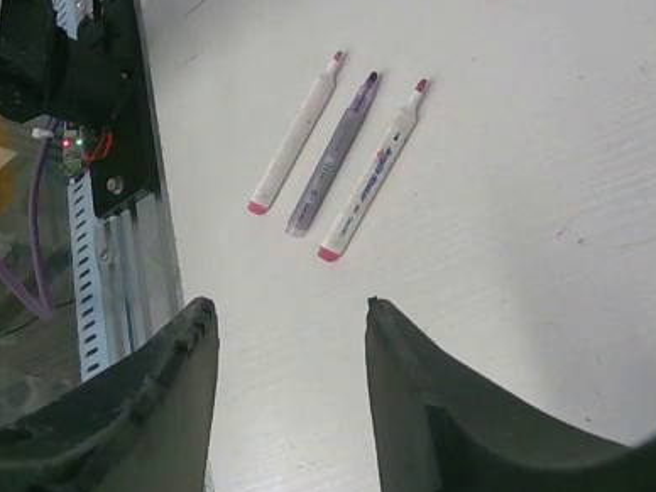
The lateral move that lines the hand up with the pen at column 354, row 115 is 33 mm right.
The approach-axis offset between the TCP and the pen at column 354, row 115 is 208 mm.
